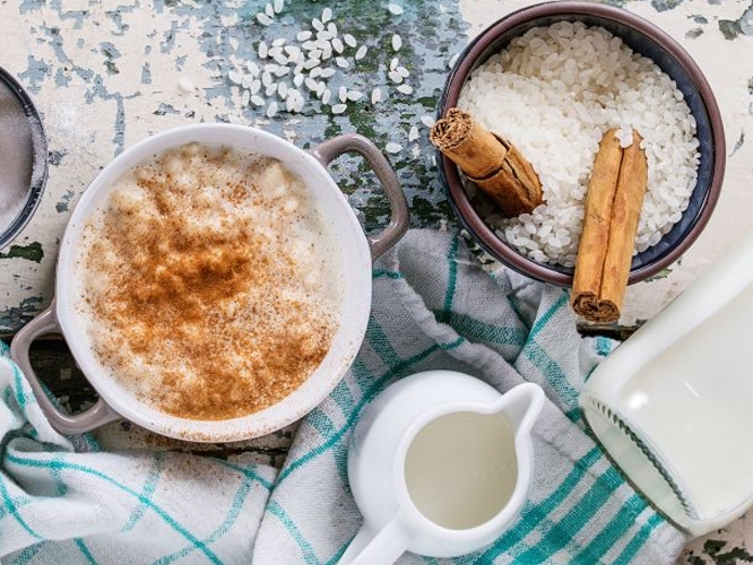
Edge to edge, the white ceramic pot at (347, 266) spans 0.131 meters.
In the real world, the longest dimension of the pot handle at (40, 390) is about 0.051 meters.
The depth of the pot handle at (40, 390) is 0.773 meters.
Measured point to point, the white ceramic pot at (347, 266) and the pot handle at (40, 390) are 0.138 meters apart.
